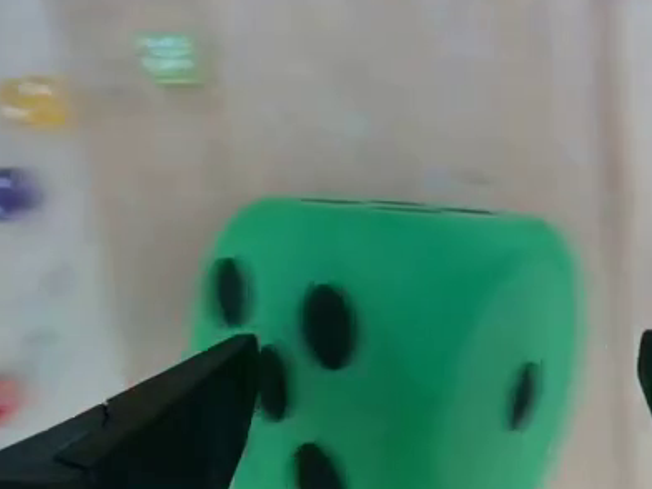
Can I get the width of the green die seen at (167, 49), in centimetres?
1.7 cm

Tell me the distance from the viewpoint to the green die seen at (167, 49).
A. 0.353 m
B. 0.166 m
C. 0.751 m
B. 0.166 m

